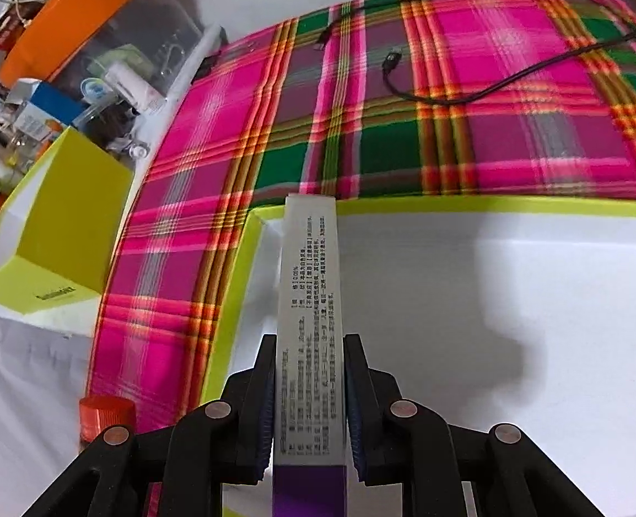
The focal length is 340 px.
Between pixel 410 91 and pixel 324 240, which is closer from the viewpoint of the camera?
pixel 324 240

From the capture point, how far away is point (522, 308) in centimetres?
12.6

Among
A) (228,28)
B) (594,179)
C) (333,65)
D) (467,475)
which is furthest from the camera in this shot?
(228,28)

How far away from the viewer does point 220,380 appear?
5.68 inches

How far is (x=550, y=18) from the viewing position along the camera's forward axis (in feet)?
0.573

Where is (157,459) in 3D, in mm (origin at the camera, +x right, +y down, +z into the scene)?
(-37, 47, 63)

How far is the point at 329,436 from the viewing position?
9.1 cm

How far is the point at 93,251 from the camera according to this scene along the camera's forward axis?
0.268m

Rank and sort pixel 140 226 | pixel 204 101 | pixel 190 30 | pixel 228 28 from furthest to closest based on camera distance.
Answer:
pixel 228 28 → pixel 190 30 → pixel 204 101 → pixel 140 226

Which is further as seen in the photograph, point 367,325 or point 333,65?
point 333,65

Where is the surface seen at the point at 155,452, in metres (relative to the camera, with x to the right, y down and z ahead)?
(-0.039, 0.047, 0.065)

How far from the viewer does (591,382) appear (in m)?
0.100

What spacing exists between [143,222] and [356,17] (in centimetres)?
28.0

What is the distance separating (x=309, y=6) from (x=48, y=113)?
413 millimetres

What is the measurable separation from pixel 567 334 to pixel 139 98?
0.463 metres

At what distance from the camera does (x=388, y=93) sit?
0.207m

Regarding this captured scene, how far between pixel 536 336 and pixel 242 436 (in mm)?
120

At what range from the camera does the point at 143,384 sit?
0.205 meters

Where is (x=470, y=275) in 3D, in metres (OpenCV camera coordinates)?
(0.068, 0.008, 0.141)

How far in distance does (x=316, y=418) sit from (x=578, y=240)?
0.131 m

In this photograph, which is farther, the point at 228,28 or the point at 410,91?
the point at 228,28

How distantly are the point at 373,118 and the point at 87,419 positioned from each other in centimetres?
22.9

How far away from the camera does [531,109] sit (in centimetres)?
15.8
